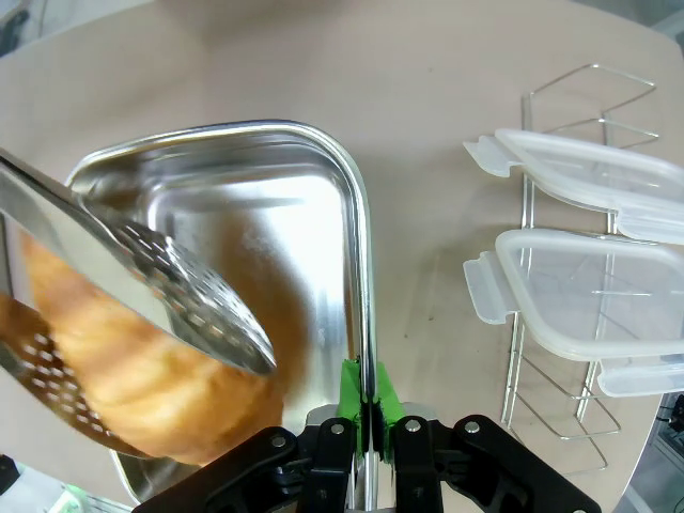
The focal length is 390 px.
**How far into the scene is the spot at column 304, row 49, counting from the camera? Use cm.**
The camera is 29.1 centimeters from the spot at column 304, row 49.

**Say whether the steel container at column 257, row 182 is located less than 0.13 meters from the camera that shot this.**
No

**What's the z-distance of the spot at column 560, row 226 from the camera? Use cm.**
I'd estimate 29.9 centimeters.

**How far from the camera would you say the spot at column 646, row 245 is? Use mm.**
Approximately 291 millimeters.

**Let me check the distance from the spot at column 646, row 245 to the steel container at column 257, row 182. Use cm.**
~35.6 centimeters

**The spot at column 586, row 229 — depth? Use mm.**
Maybe 297 millimeters.

